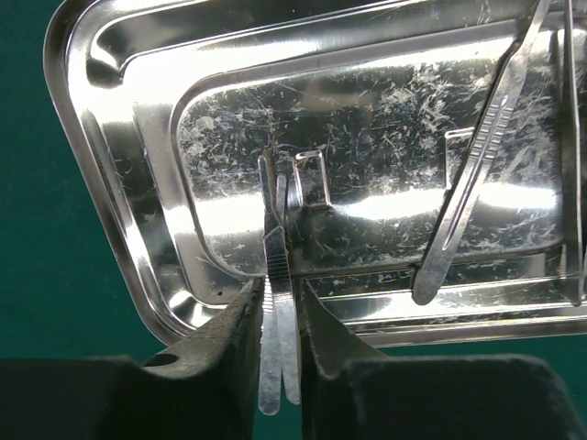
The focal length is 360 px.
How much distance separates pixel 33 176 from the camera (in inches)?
6.48

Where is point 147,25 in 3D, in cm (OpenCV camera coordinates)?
(-5.8, -7.5, 13.4)

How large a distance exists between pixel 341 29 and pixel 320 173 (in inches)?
2.12

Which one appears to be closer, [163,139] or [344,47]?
[344,47]

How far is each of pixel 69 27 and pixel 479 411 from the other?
0.167 m

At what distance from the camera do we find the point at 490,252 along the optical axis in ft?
0.512

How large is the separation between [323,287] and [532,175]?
10.0cm

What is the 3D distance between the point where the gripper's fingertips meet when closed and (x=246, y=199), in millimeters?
39

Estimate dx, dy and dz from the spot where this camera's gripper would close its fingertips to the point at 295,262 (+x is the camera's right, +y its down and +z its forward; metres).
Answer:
(0.006, -0.006, 0.019)

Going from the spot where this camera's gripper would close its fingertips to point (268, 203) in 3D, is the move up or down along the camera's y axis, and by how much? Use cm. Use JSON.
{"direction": "up", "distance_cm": 3.3}

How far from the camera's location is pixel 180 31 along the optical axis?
0.439 feet

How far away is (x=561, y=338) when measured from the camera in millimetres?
170

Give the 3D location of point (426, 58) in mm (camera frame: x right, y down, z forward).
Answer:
(46, -60, 129)

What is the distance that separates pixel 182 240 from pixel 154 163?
38mm

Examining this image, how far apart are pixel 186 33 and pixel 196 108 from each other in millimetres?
27

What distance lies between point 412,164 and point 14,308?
0.224 meters

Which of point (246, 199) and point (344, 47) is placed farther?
point (246, 199)

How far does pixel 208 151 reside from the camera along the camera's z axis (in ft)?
0.493

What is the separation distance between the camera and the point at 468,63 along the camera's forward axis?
0.128m

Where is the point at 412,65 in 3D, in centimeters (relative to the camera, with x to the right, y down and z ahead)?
(4.1, -5.8, 13.0)

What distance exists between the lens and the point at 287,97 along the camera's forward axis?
0.139 meters

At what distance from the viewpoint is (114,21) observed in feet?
0.436

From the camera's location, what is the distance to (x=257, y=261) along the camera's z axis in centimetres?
16.9

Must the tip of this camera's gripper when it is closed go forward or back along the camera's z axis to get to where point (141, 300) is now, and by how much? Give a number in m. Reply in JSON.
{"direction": "forward", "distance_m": 0.028}
